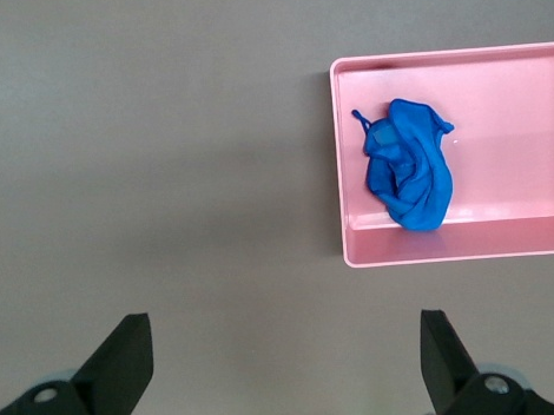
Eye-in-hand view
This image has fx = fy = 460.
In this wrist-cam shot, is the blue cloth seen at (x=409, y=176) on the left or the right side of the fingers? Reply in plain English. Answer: From what I can see, right.
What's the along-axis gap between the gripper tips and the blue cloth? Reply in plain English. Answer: Close to 16.4 inches.
